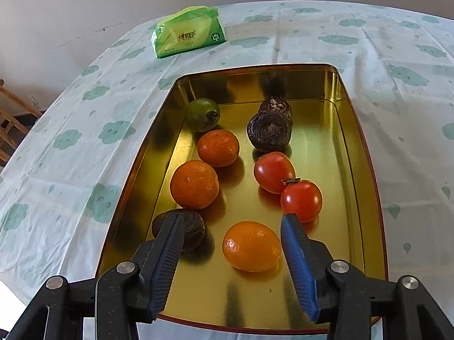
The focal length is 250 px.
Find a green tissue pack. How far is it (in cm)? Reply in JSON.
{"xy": [190, 31], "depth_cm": 40.6}
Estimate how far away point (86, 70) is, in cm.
51.9
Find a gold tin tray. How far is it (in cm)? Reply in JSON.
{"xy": [351, 131], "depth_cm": 19.4}
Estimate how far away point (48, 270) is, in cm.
18.8
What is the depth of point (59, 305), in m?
0.052
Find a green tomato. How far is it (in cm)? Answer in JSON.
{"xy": [203, 113], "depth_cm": 24.8}
